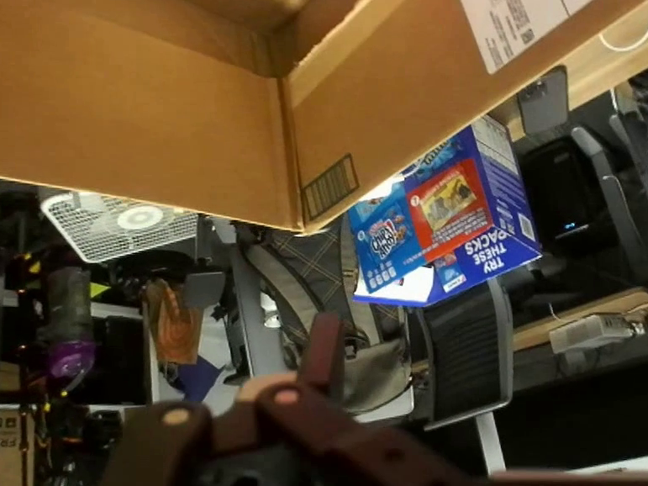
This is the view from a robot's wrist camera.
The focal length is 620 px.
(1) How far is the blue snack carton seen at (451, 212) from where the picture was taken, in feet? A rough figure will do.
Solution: approx. 3 feet
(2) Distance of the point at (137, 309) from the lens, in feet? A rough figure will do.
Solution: approx. 10 feet
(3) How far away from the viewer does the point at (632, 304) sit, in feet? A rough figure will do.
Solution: approx. 7 feet
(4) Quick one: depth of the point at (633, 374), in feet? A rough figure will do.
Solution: approx. 8 feet
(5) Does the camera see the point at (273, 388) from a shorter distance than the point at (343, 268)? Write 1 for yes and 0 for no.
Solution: 1
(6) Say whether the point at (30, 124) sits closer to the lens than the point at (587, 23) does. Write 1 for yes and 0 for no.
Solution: 0
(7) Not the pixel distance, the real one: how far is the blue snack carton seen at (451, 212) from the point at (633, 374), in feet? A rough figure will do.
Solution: approx. 7 feet
